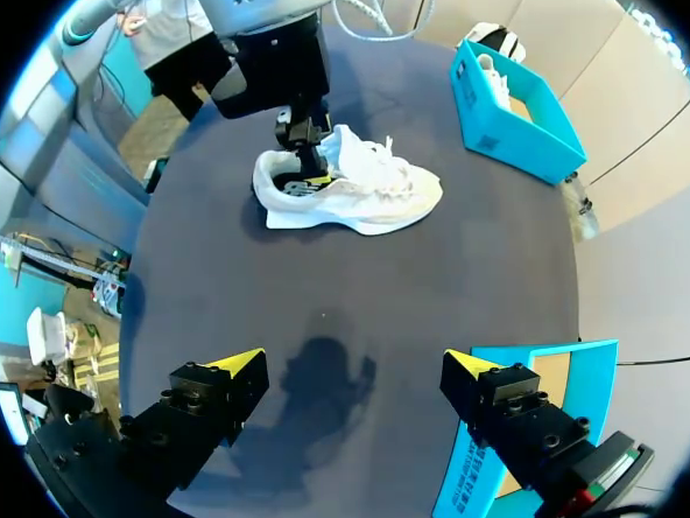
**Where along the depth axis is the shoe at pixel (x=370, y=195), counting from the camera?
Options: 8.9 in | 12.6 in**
12.6 in

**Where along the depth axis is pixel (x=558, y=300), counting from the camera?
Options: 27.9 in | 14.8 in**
14.8 in

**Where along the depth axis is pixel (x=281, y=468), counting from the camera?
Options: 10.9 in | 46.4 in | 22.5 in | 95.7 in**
10.9 in

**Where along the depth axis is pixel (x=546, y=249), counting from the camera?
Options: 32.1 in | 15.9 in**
15.9 in

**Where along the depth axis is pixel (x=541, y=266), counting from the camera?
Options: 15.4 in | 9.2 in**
15.4 in

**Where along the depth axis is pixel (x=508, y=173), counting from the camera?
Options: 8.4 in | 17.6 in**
17.6 in

